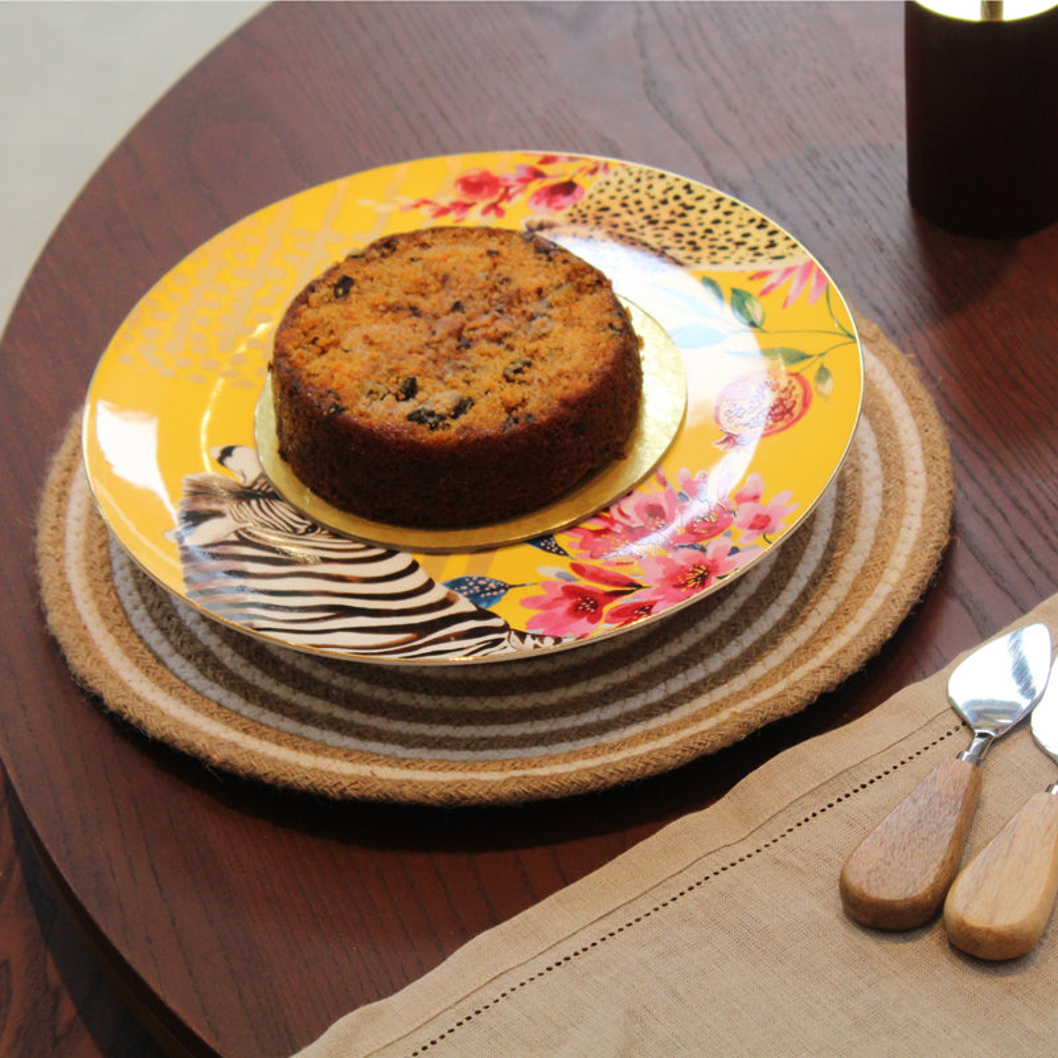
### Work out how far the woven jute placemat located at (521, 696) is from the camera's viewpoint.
Roughly 69.7 centimetres

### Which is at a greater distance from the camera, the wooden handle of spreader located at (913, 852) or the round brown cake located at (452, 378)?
The round brown cake

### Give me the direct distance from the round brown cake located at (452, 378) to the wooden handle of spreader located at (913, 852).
Roughly 23.8 centimetres

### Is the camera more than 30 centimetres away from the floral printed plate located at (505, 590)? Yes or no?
Yes

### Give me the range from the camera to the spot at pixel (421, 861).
Roughly 65.9 centimetres

